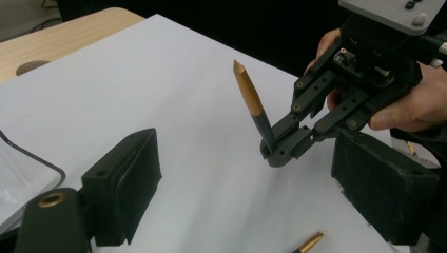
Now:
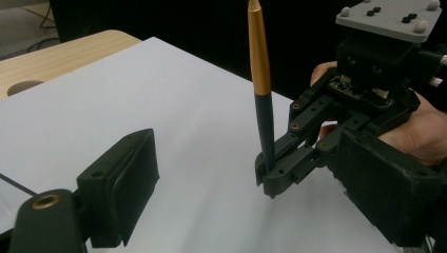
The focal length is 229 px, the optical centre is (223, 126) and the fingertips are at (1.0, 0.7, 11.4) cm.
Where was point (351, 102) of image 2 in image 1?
[353, 79]
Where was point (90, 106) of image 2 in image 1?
[97, 85]
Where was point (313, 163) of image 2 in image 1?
[312, 142]
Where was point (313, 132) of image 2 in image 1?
[317, 106]
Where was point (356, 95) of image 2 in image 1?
[359, 72]
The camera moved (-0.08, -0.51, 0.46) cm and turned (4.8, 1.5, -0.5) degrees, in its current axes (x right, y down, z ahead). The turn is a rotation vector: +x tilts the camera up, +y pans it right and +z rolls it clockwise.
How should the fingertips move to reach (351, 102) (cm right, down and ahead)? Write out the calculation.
In image 1: (353, 79)
Lens distortion: small
With the camera's turn undone = (353, 79) rotated by (-4.8, -1.5, 0.5) degrees = (344, 100)
Shift in x = 344 − 351 = -7 px, too small to triangulate
Depth by eye ≈ 17.2 cm
Right of the camera = (x − centre x) × depth / focal length = (351 − 223) × 17.2 / 229 = 9.6 cm
Down from the camera = (y − centre y) × depth / focal length = (102 − 126) × 17.2 / 229 = -1.8 cm
From the fingertips = (right, down, depth) − fingertips = (9.6, -1.8, 17.2) − (1.0, 0.7, 11.4) = (8.6, -2.5, 5.8) cm
Would the fingertips close on that exact spot? no
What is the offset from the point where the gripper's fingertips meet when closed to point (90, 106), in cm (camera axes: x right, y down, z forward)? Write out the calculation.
In image 1: (97, 85)
Lens distortion: small
With the camera's turn undone = (97, 85) rotated by (-4.8, -1.5, 0.5) degrees = (91, 103)
Shift in y = 103 − 106 = -3 px, too small to triangulate
Depth by eye ≈ 29.6 cm
Right of the camera ≈ -17.4 cm
Down from the camera ≈ -2.6 cm
From the fingertips = (right, down, depth) − fingertips = (-17.4, -2.6, 29.6) − (1.0, 0.7, 11.4) = (-18.4, -3.3, 18.2) cm
Would the fingertips close on that exact spot? no
